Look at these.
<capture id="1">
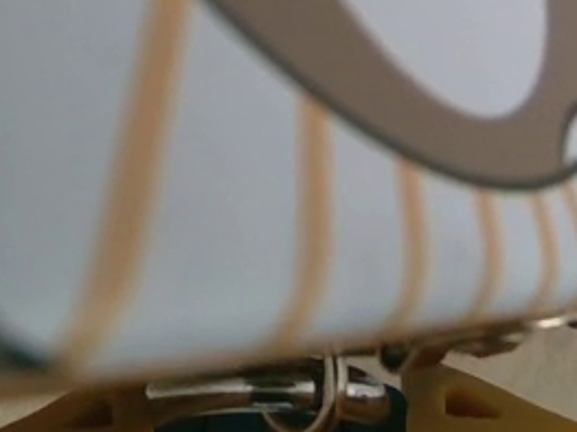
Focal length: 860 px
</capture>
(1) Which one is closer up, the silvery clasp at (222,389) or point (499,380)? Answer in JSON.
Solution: {"estimate": "silvery clasp at (222,389)"}
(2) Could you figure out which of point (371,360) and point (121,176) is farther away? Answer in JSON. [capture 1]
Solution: {"estimate": "point (371,360)"}
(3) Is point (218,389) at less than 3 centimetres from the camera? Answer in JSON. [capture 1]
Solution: {"estimate": false}
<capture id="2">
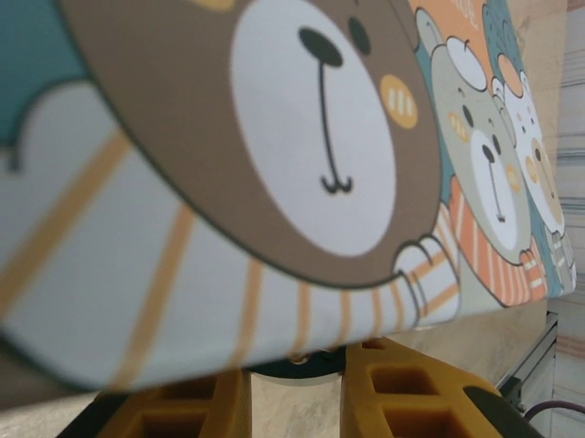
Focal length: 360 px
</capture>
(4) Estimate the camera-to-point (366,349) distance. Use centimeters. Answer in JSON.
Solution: {"estimate_cm": 7.9}
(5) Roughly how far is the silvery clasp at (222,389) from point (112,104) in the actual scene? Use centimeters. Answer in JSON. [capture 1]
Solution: {"estimate_cm": 5.1}
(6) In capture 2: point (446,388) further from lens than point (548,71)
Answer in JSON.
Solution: {"estimate": false}
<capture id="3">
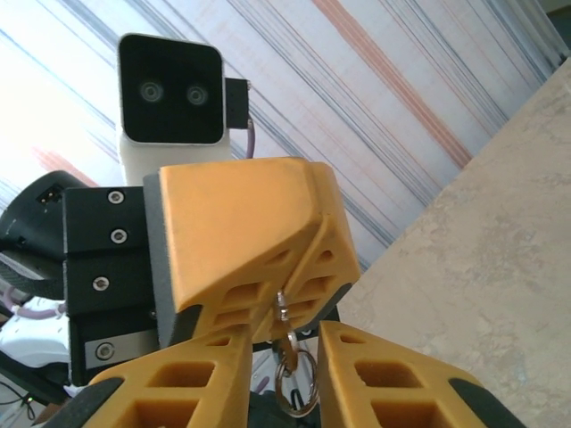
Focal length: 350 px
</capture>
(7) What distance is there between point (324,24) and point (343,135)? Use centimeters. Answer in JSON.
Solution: {"estimate_cm": 19.5}
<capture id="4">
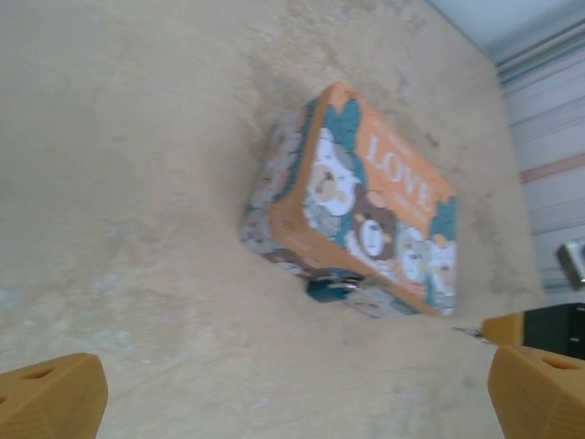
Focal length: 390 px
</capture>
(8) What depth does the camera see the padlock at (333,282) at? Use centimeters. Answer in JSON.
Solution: {"estimate_cm": 30.1}
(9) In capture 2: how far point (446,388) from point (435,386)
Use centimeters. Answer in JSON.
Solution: {"estimate_cm": 0.2}
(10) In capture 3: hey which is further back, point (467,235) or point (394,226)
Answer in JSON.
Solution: {"estimate": "point (394,226)"}
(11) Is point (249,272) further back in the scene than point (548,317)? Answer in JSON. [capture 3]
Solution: {"estimate": false}
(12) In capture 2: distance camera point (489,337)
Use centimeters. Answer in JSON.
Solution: {"estimate_cm": 36.8}
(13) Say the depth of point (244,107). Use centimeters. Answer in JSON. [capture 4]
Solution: {"estimate_cm": 32.2}
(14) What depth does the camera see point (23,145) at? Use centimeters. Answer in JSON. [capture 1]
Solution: {"estimate_cm": 3.3}
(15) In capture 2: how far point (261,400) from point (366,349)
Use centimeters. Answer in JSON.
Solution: {"estimate_cm": 2.8}
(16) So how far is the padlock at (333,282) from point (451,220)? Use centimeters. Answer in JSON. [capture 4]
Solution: {"estimate_cm": 13.5}
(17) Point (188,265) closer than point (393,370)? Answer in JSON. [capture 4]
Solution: {"estimate": true}
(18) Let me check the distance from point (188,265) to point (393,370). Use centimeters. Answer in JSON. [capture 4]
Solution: {"estimate_cm": 22.7}
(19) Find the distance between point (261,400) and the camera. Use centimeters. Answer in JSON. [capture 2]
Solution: {"estimate_cm": 6.3}
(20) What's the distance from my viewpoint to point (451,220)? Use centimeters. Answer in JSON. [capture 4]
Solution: {"estimate_cm": 35.6}
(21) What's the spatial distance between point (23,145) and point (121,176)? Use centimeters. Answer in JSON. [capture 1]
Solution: {"estimate_cm": 0.4}
